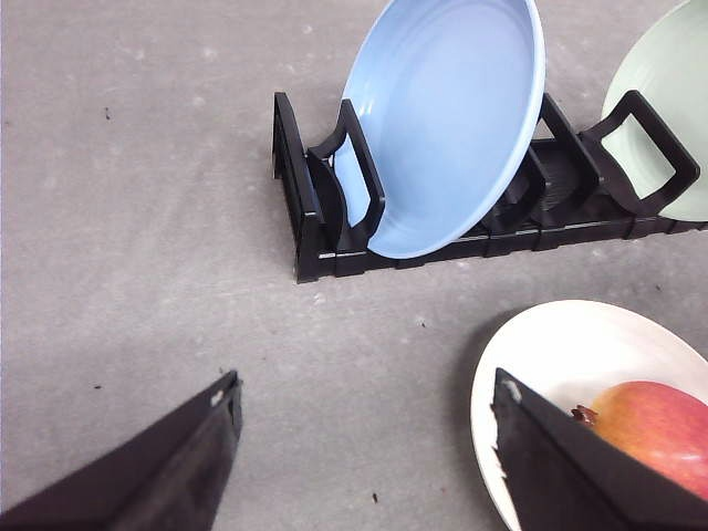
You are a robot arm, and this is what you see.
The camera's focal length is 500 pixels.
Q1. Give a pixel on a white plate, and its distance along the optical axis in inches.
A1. (574, 333), 15.0 inches

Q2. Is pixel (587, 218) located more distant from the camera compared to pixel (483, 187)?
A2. Yes.

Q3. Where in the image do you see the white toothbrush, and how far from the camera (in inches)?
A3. Not in frame.

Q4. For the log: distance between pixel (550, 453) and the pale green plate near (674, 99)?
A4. Roughly 18.8 inches.

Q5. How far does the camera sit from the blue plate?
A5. Roughly 13.6 inches.

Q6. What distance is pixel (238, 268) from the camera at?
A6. Roughly 14.8 inches.

